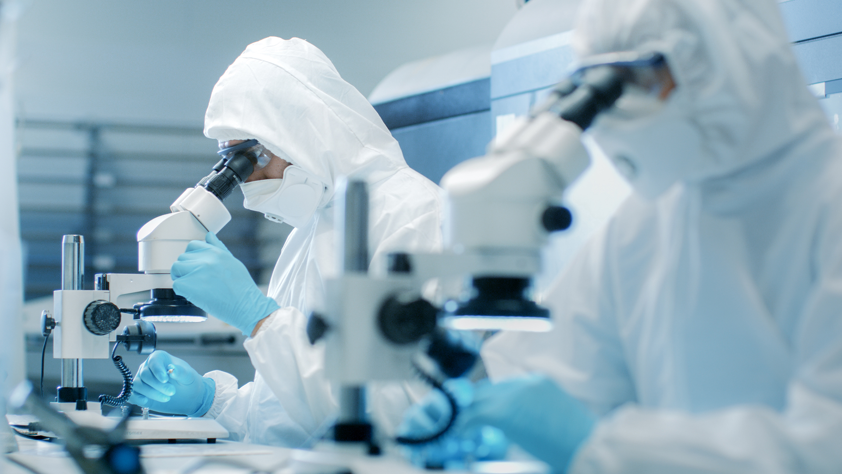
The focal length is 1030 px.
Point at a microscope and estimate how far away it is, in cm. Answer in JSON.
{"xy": [472, 250], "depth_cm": 84.8}
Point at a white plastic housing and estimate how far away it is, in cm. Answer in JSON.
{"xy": [512, 187], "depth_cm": 82.6}
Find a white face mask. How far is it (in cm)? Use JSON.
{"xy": [651, 142], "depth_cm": 92.3}
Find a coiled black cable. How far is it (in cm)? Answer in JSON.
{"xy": [449, 421], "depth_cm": 89.1}
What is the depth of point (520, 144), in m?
0.847
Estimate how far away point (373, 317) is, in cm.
86.3
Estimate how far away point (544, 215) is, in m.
0.843
